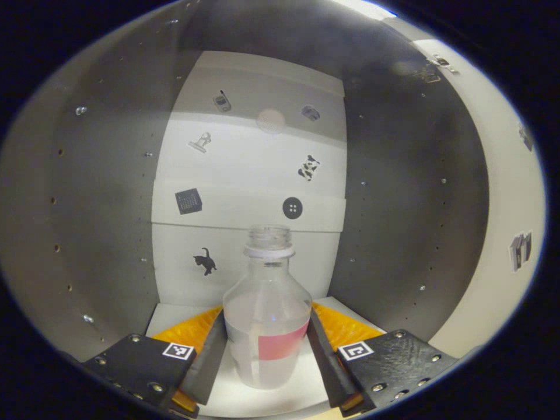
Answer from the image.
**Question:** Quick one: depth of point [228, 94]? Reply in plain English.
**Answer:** Point [228, 94] is at a depth of 294 millimetres.

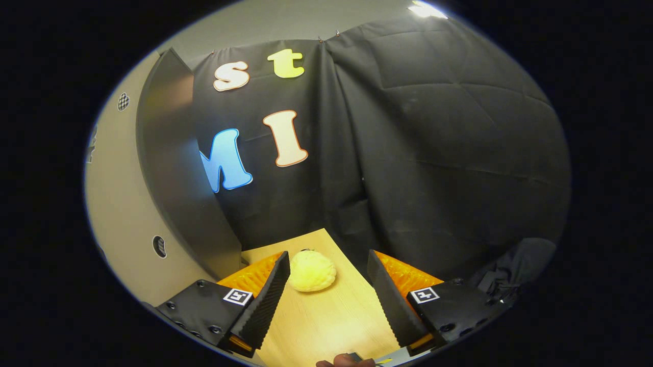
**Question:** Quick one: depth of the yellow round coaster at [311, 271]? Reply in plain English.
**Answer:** The yellow round coaster at [311, 271] is at a depth of 415 millimetres.

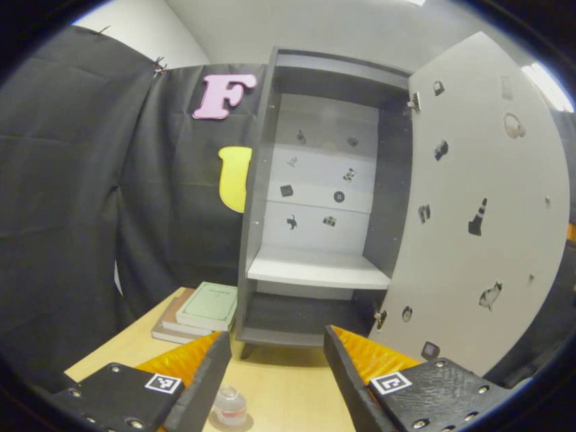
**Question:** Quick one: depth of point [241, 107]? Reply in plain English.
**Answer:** Point [241, 107] is at a depth of 945 millimetres.

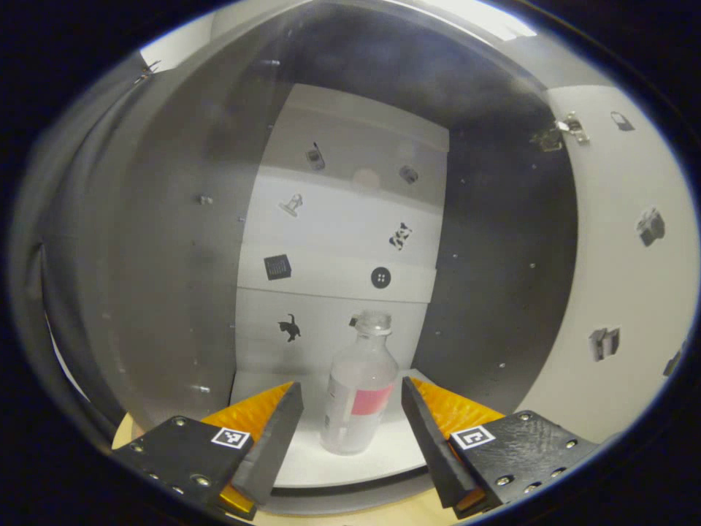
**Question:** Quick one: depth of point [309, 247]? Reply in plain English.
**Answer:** Point [309, 247] is at a depth of 379 millimetres.

